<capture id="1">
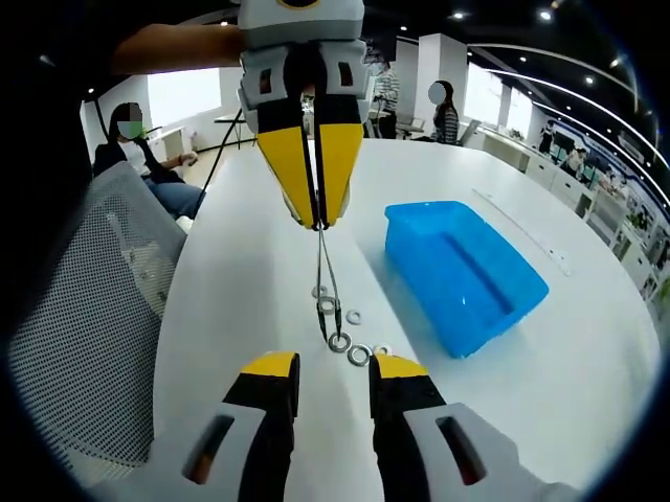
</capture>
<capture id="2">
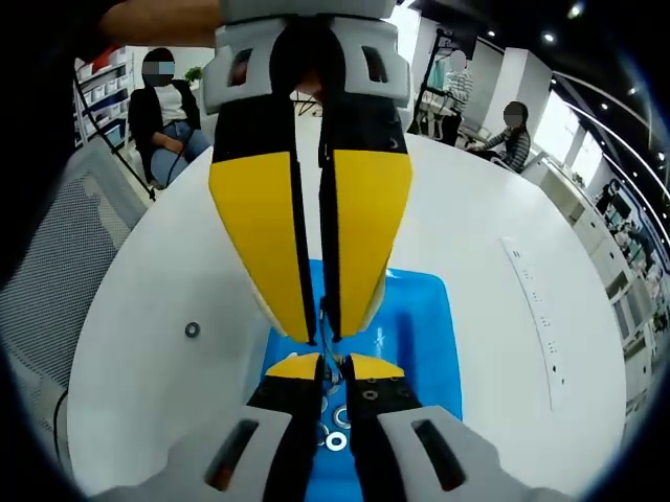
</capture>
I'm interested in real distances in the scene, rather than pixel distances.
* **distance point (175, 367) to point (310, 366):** 13.7 centimetres.
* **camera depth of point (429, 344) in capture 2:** 15.2 centimetres.
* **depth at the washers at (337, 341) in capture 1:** 17.1 centimetres.
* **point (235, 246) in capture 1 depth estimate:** 25.8 centimetres.
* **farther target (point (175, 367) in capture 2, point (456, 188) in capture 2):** Point (456, 188) in capture 2.
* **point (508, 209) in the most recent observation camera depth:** 38.5 centimetres.
